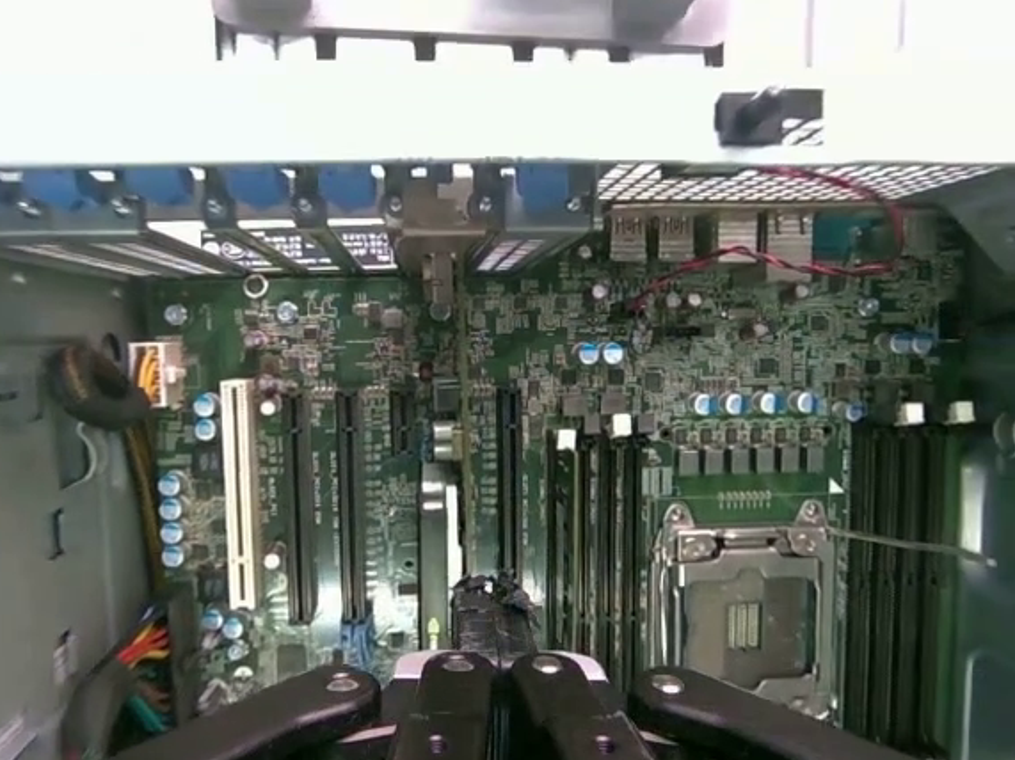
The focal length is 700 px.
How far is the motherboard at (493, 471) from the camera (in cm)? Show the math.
Actual span ≈ 27.0 cm
Opposite edges: (162, 475), (848, 467)
Span in the image = √((848 - 162)² + (475 - 467)²) = 686 px
Depth = focal length · actual span / span in the image = 700 · 27.0 / 686 = 27.6 cm
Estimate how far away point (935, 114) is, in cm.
12.2
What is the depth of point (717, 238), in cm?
24.6
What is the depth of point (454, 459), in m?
0.210
